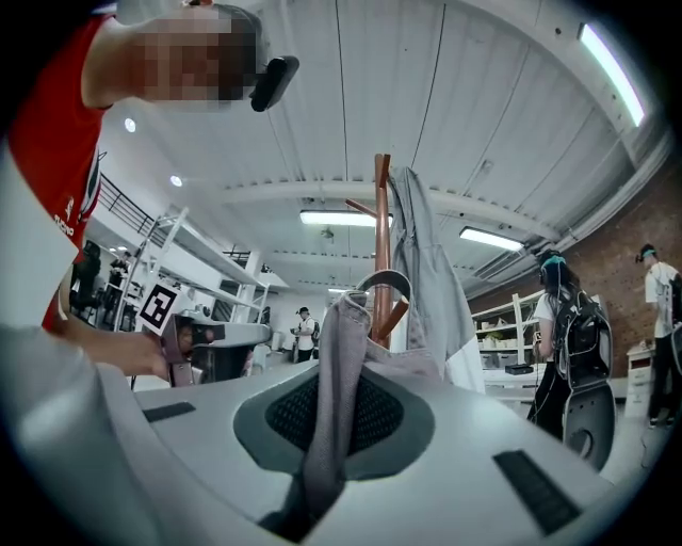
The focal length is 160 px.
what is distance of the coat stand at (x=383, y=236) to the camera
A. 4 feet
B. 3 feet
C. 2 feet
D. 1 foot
D
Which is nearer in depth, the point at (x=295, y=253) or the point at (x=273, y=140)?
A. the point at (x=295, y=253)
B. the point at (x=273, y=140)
B
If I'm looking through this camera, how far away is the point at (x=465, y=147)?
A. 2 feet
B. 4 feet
B
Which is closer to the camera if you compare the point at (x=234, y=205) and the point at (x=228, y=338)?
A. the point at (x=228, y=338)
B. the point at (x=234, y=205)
A
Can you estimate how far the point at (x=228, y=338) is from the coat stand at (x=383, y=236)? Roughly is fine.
1 foot
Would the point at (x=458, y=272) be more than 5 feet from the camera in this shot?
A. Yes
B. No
A
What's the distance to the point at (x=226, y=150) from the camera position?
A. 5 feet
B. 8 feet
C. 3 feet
A
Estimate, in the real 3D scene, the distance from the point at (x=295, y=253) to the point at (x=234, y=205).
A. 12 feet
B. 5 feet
B
